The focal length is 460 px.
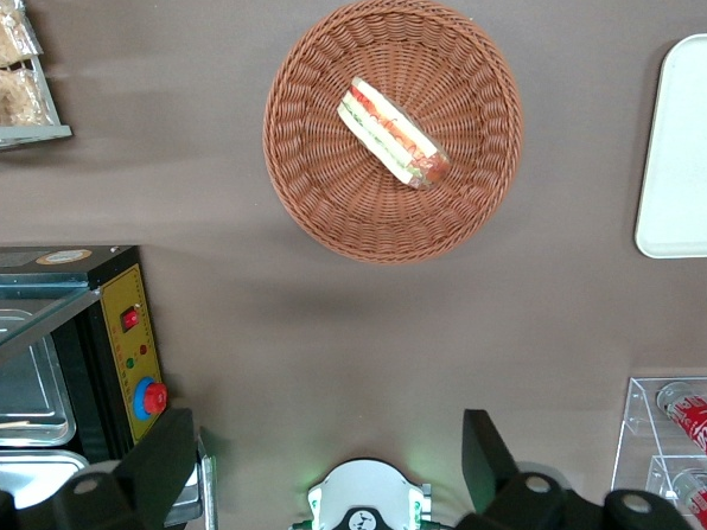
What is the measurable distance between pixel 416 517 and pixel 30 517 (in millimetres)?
737

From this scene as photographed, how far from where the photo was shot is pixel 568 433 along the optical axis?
696 mm

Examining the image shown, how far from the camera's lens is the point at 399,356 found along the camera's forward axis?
0.672 m

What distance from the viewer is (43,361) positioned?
0.587 metres

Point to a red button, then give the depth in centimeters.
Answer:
[131,319], 61.2 centimeters

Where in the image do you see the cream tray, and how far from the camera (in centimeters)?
[695,144], 55.1 centimeters

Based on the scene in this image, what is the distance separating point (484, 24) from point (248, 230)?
0.385 meters

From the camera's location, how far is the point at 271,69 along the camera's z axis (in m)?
0.557

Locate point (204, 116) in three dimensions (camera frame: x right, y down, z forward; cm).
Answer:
(-18.6, -18.5, 58.0)

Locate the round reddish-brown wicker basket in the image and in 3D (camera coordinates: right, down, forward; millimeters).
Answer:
(322, 198), at (-40, -84, 587)

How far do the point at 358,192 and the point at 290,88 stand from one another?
0.148 m

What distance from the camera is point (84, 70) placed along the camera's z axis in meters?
0.572

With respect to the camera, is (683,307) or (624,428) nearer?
(683,307)

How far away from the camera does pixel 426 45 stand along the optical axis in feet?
1.714

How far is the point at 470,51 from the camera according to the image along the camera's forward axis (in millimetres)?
495

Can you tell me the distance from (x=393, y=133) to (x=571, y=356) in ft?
1.389

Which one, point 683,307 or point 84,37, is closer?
point 84,37

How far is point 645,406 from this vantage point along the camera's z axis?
2.204ft

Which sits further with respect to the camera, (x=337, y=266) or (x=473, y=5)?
(x=337, y=266)

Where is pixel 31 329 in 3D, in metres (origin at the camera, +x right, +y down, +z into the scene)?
(-0.300, 0.060, 0.434)

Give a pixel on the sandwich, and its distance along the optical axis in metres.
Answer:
[394,132], 0.474 metres
